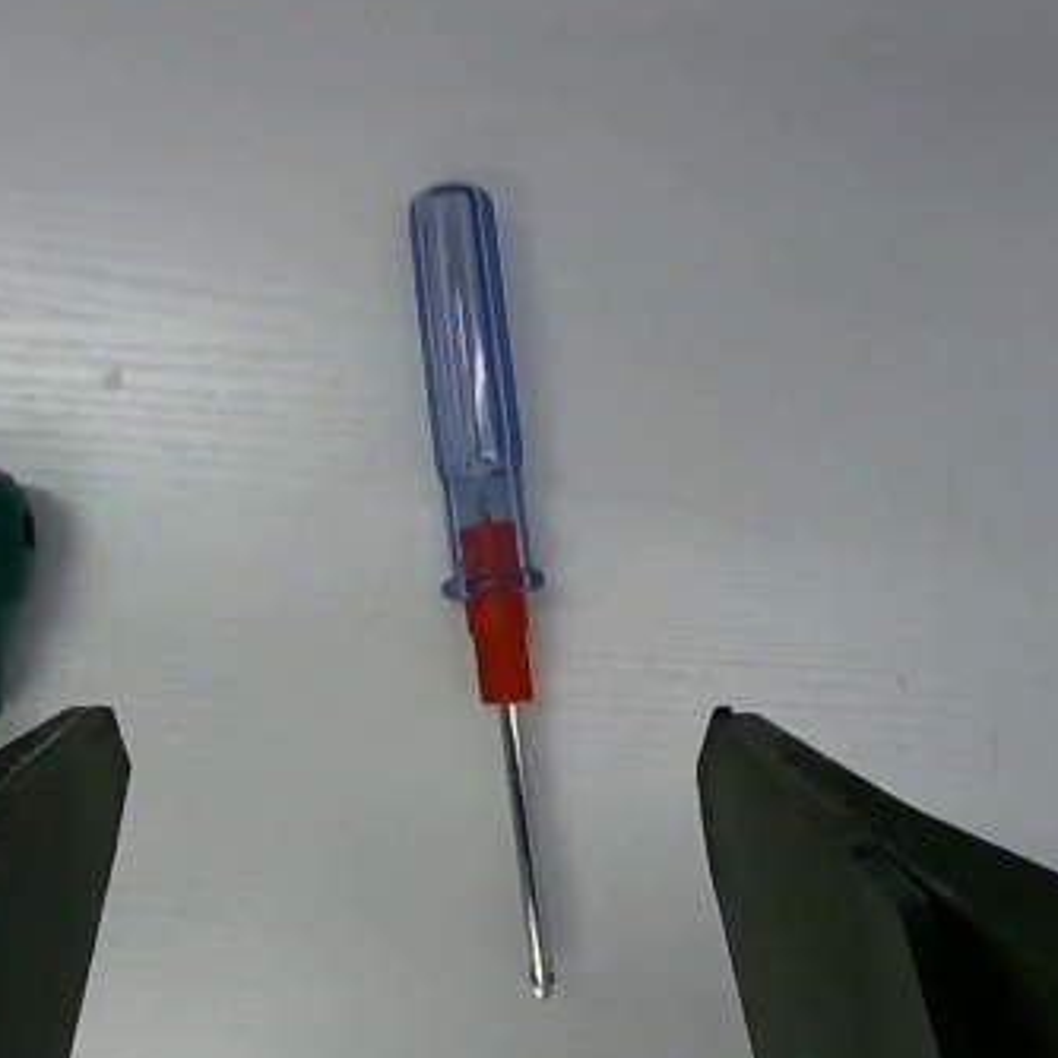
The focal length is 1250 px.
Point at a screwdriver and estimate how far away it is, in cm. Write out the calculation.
Location: (454, 226)
Edges: (453, 184), (532, 994)
Span in pixels = √((532 - 453)² + (994 - 184)²) = 814 px
Real span ≈ 18.8 cm
Depth = focal length × real span / span in pixels = 1250 × 18.8 / 814 = 28.9 cm
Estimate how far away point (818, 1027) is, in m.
0.10
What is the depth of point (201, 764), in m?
0.29
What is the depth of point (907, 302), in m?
0.29
